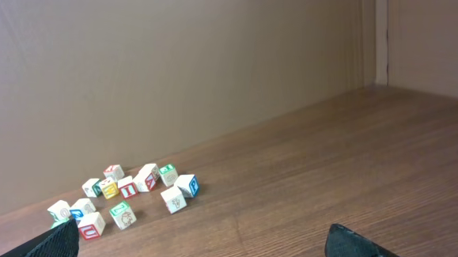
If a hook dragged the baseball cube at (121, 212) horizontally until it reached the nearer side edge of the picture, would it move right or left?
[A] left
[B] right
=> A
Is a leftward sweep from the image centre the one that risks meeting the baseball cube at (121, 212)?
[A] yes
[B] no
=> A
